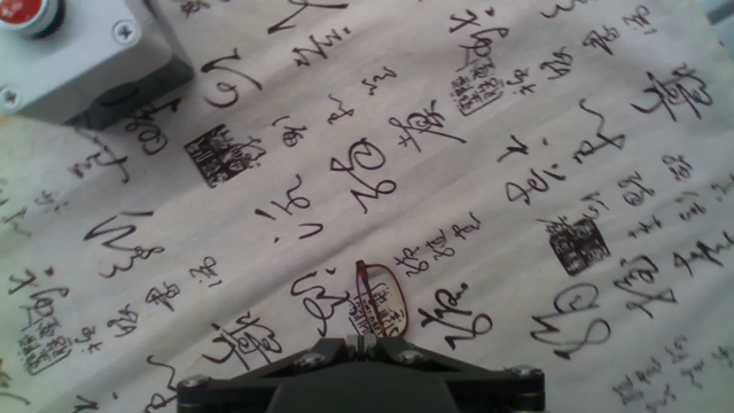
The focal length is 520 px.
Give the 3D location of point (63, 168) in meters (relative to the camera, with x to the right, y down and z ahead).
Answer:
(-0.182, -0.020, 0.308)

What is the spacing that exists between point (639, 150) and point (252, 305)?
0.26 meters

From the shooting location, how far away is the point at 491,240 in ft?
1.07

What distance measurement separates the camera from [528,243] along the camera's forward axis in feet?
1.07

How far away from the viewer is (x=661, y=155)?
32.8cm

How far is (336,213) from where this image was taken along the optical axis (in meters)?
0.32

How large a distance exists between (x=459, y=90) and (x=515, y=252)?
0.353ft

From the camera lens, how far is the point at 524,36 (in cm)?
31.8

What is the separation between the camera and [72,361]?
0.32 meters

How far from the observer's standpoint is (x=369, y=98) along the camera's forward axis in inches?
12.48

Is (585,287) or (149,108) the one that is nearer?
(149,108)

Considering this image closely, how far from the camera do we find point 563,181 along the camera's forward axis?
1.070 ft

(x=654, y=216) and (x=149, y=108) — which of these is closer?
(x=149, y=108)

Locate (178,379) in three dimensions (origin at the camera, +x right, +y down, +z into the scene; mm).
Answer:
(-118, 109, 319)

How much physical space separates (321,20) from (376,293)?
0.17 m

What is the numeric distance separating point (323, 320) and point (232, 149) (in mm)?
119

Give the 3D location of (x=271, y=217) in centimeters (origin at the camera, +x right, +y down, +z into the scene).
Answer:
(-6.1, 0.9, 31.7)

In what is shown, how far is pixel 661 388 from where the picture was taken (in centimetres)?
33.5

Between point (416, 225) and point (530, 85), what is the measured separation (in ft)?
0.37

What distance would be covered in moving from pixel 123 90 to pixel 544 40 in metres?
0.24
